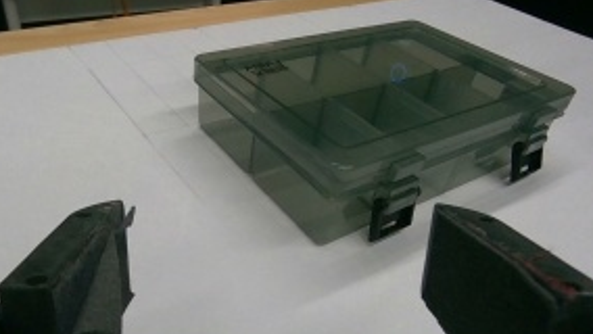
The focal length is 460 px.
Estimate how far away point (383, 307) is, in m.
0.20
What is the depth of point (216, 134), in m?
0.28
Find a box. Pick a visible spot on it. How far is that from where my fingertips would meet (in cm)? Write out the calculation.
Where the fingertips would meet: pixel (271, 241), depth ≈ 11.4 cm
Box: pixel (374, 80), depth ≈ 27.9 cm
Ahead = object depth − fingertip depth = 27.9 − 11.4 = 16.5 cm
Right of the fingertips ≈ 7.8 cm
Down from the fingertips ≈ -8.9 cm
Total distance = √(ahead² + right² + down²) = √(16.5² + 7.8² + (-8.9)²) = 20.3 cm
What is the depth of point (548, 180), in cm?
28.7
